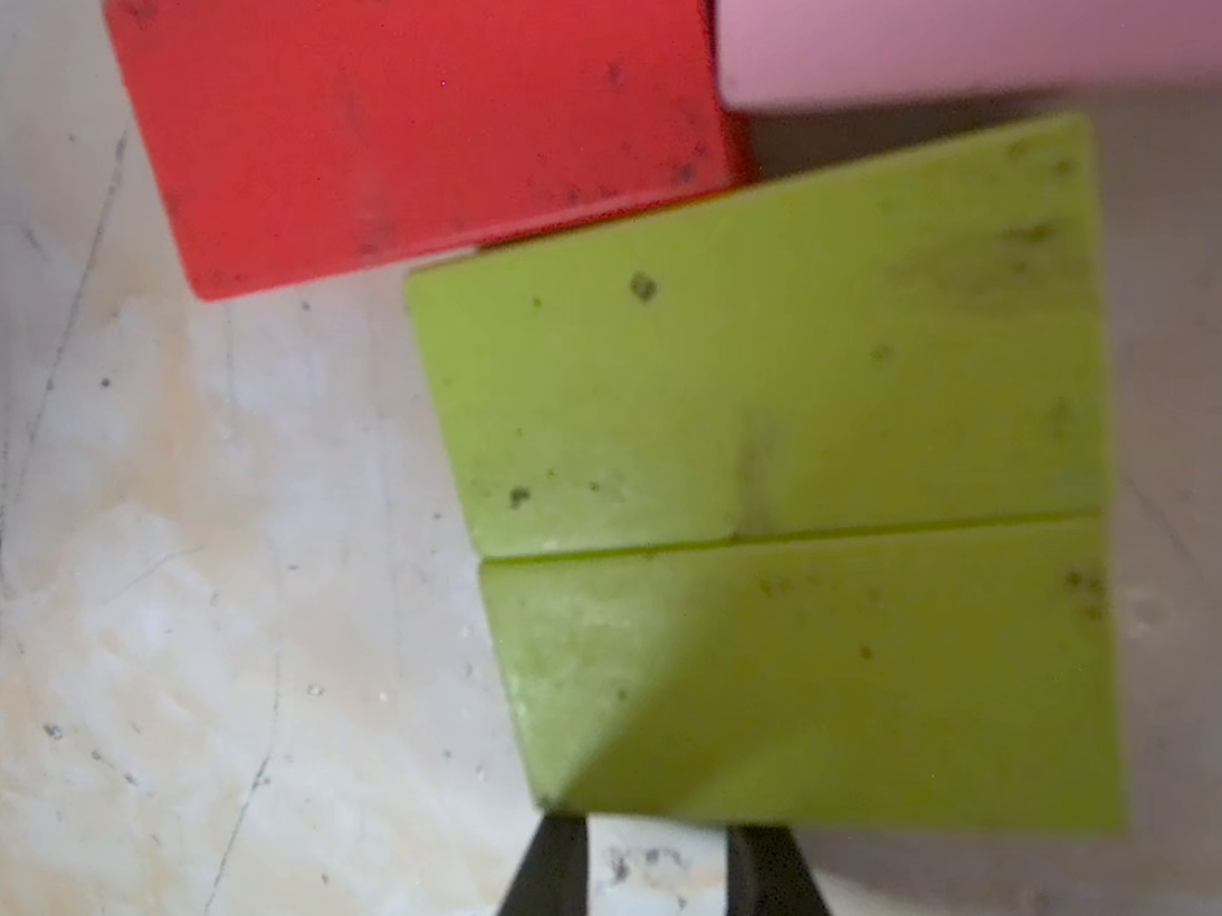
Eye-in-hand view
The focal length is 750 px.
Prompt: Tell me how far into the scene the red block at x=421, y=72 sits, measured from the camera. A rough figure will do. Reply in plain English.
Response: The red block at x=421, y=72 sits 7 cm from the camera.

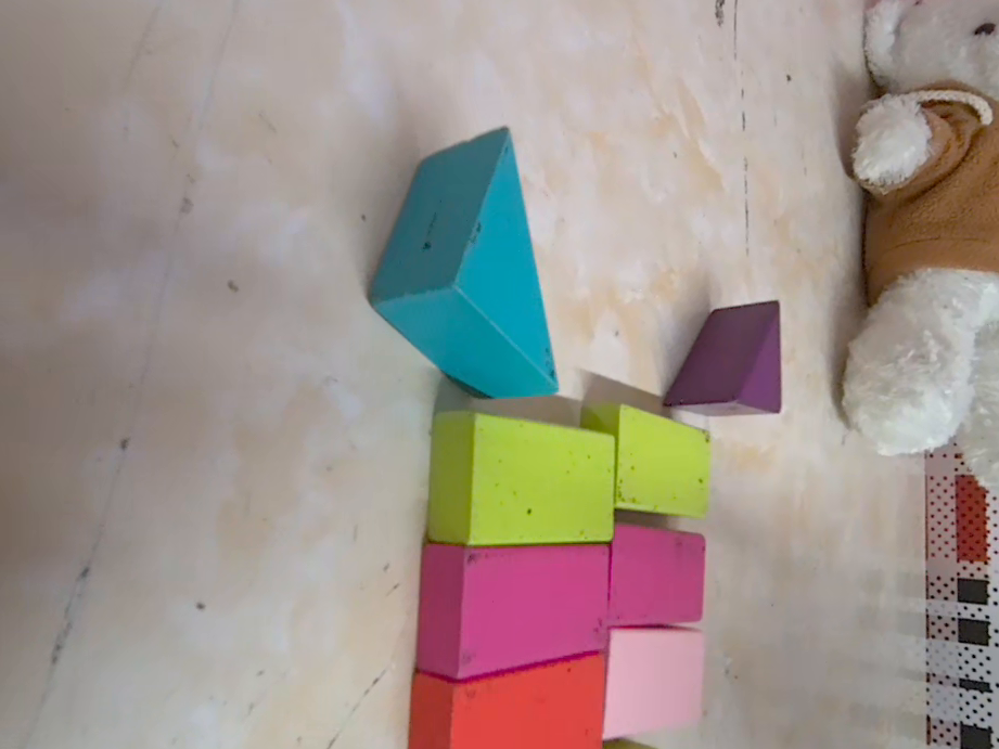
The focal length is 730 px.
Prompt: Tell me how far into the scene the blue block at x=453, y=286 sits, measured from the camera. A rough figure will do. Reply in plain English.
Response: The blue block at x=453, y=286 sits 15 cm from the camera.

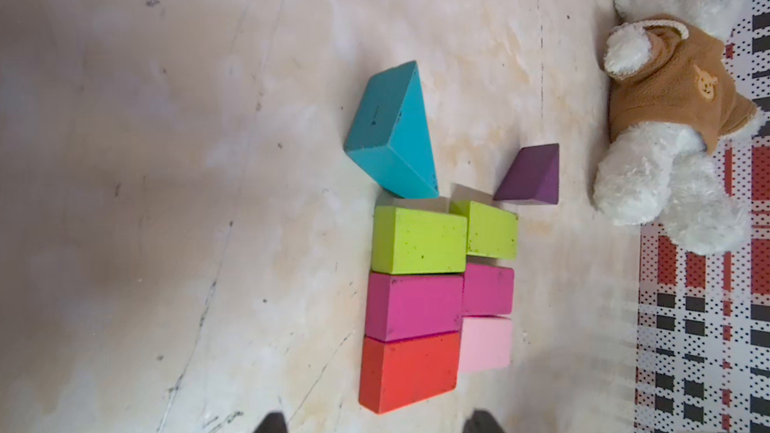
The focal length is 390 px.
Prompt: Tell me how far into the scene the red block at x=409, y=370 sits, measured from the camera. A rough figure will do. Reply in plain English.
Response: The red block at x=409, y=370 sits 19 cm from the camera.

